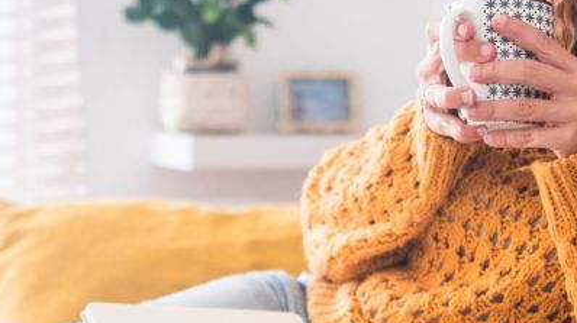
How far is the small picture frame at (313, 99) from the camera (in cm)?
300.4
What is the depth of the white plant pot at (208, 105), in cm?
278.3
